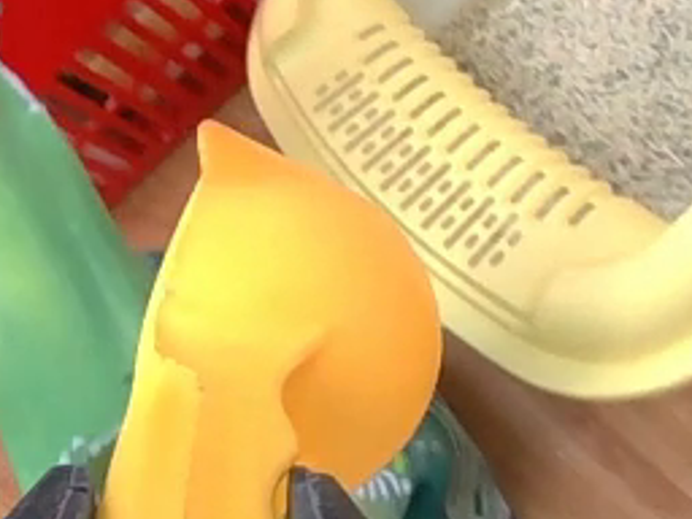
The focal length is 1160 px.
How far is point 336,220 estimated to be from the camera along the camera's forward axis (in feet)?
0.611

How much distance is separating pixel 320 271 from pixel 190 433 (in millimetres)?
48

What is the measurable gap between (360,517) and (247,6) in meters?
0.507

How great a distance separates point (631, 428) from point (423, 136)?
0.145 meters

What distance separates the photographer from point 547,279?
42.0cm

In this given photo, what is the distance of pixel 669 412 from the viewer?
0.482 m

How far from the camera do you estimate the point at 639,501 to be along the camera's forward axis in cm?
47.3

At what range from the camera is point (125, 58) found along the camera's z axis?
580 millimetres

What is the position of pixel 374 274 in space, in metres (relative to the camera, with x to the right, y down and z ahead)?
(0.004, 0.002, 0.181)

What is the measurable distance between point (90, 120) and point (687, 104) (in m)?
0.286

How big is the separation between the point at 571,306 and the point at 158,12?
0.270 m

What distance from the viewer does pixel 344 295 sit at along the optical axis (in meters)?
0.176

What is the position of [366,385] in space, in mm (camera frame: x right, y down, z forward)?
(3, 19, 174)

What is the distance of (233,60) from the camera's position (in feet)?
2.057

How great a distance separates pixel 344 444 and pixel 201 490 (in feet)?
0.162

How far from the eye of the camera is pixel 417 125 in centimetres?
47.7

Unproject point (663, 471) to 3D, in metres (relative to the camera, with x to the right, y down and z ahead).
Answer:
(0.124, 0.085, 0.474)

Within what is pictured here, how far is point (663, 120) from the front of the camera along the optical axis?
522 mm
